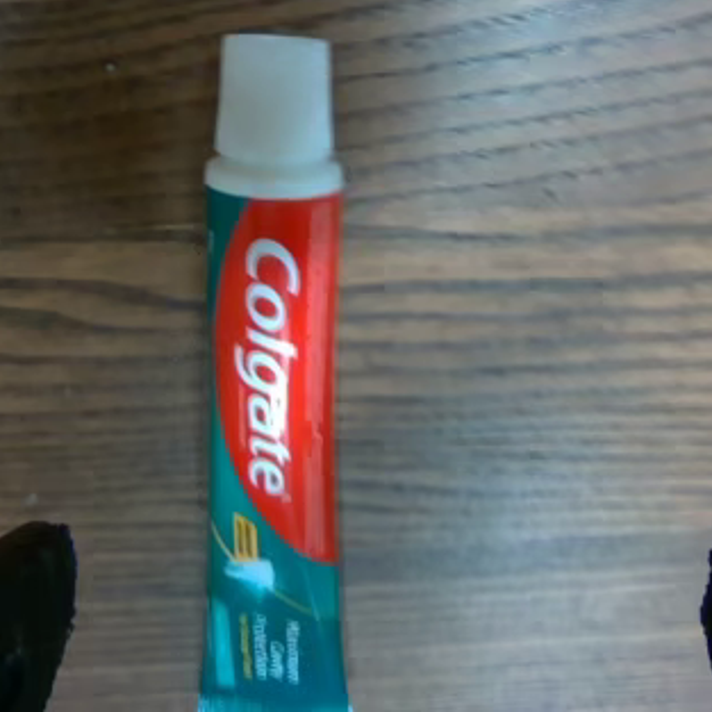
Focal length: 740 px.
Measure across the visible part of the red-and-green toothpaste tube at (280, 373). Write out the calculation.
True span ≈ 2.1 cm
Edge pixels: (210, 373), (333, 373)
Span in the image = 333 - 210 = 123 px
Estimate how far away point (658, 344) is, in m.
0.145
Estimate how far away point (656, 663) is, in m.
0.172
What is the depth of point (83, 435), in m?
0.147
